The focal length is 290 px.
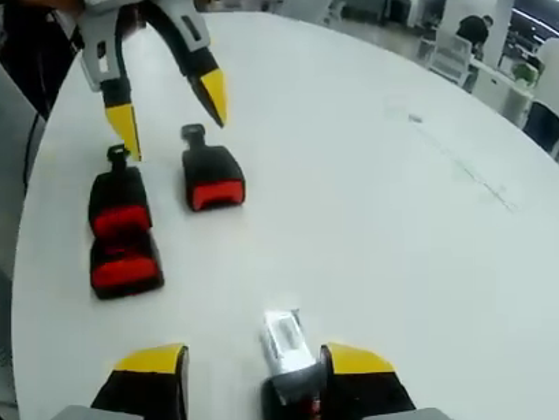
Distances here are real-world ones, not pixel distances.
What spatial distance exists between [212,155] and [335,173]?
0.151 metres

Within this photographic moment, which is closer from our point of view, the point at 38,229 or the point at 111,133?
the point at 38,229

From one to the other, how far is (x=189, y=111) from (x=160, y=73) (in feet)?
0.624

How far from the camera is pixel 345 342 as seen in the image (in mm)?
194

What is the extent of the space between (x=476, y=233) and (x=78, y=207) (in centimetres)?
47.0

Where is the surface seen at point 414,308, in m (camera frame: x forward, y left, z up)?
(0.226, -0.122, -0.084)

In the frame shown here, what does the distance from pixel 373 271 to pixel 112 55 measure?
28.1 centimetres

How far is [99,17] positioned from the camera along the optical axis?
150mm

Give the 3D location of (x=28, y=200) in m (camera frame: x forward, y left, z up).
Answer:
(0.225, 0.268, 0.015)

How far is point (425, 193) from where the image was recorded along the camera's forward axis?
1.161ft

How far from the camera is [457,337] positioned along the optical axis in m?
0.210

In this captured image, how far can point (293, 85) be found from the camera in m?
0.497

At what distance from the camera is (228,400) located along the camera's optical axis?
0.150m

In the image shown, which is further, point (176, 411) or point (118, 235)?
point (118, 235)

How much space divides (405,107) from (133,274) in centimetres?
55.9

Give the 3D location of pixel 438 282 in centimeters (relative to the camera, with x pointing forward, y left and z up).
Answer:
(25.3, -16.1, -6.9)

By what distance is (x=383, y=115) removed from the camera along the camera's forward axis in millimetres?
480

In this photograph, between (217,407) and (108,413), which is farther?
(217,407)

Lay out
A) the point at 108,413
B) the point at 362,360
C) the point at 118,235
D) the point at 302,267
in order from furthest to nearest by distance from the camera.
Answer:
the point at 302,267, the point at 118,235, the point at 362,360, the point at 108,413

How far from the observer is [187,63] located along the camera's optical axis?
0.209 m

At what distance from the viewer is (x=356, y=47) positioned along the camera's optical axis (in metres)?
0.852

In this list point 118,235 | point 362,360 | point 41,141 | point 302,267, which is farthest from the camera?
point 41,141

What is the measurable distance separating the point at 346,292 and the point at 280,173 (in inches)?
6.07
